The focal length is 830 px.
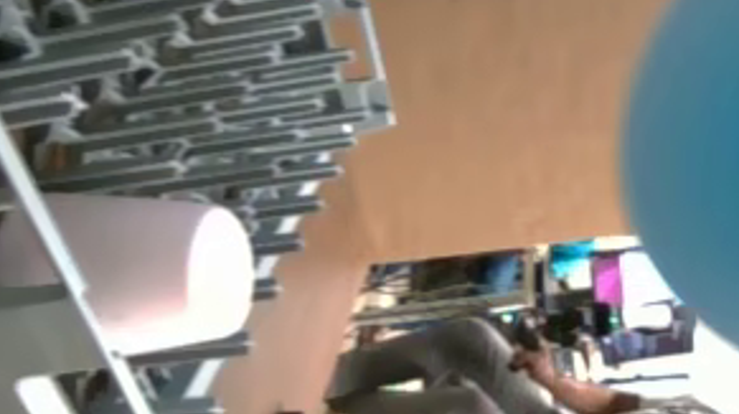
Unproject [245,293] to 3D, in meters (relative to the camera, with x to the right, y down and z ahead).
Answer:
(-0.054, 0.039, 0.374)

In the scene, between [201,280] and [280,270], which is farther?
[280,270]

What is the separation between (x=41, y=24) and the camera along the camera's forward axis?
455mm

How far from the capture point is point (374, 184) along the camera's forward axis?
987 mm

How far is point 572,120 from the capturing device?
89.2 cm

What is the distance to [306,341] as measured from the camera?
0.78 meters

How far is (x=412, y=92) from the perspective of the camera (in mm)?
920

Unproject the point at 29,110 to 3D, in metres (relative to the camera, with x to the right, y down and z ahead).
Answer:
(-0.133, -0.037, 0.350)

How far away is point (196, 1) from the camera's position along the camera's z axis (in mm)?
500

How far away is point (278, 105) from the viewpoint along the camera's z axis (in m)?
0.63

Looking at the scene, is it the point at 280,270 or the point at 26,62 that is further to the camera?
the point at 280,270

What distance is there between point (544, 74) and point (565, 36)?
45mm

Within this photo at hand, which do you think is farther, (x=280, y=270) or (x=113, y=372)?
(x=280, y=270)

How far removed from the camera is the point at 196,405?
406 mm

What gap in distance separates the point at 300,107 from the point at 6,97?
31.6cm

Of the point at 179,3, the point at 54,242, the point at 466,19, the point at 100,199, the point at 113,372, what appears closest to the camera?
the point at 54,242

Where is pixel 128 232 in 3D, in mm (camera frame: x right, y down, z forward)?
(-93, 11, 340)

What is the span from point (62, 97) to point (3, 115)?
3.2 cm

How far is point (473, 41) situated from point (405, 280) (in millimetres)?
2152

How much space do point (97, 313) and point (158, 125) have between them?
0.604 feet

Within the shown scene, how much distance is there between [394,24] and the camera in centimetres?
88.5

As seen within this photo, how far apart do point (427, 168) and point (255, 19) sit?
371mm

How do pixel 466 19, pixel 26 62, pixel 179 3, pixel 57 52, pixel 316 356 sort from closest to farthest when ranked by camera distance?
pixel 26 62
pixel 57 52
pixel 179 3
pixel 316 356
pixel 466 19
